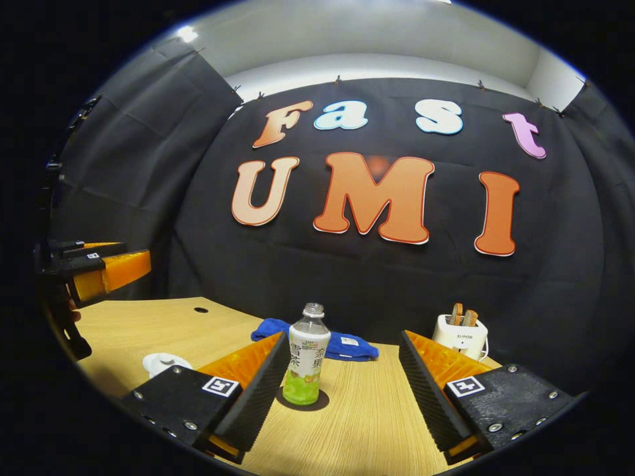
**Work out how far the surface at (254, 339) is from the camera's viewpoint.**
~47.9 cm.

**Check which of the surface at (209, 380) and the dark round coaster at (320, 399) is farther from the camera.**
The dark round coaster at (320, 399).

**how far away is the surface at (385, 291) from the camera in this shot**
~54.3 cm.

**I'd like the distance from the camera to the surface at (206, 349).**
~37.4 cm.

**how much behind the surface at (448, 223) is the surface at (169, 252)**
~38.2 cm.

